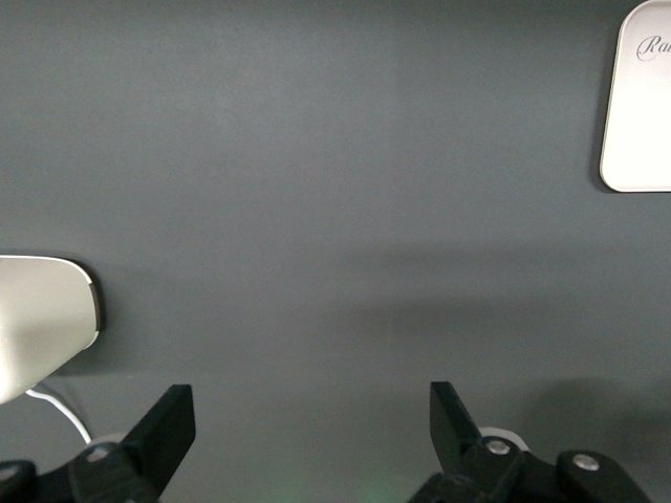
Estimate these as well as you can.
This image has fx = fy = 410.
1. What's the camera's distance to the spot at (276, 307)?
56.5cm from the camera.
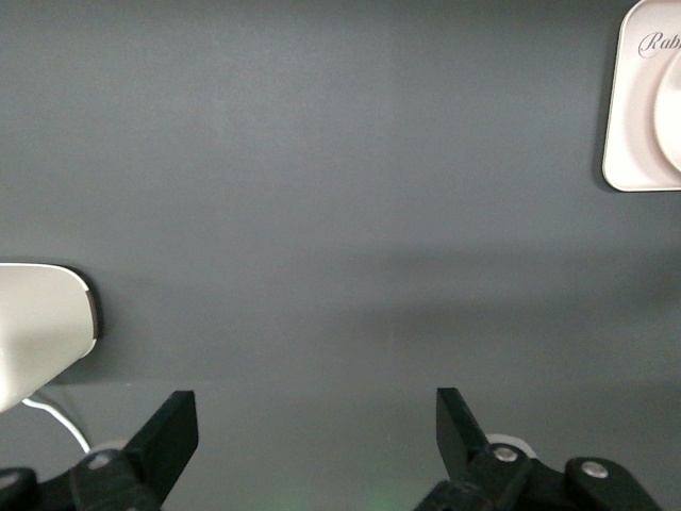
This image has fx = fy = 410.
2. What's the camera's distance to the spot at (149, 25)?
47.4cm from the camera.
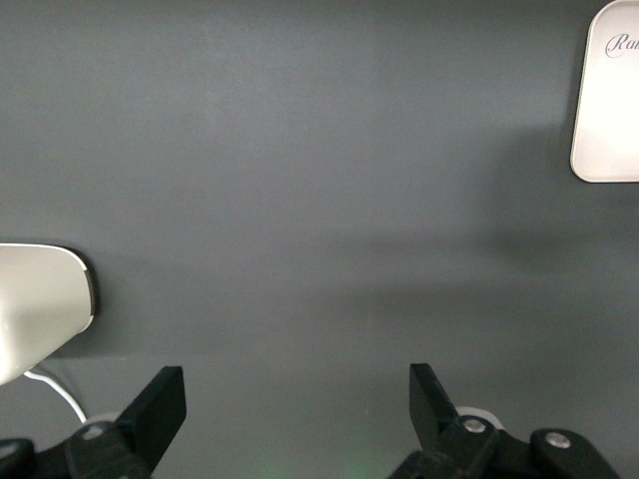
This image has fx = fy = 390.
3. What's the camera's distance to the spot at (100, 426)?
10.7cm from the camera.
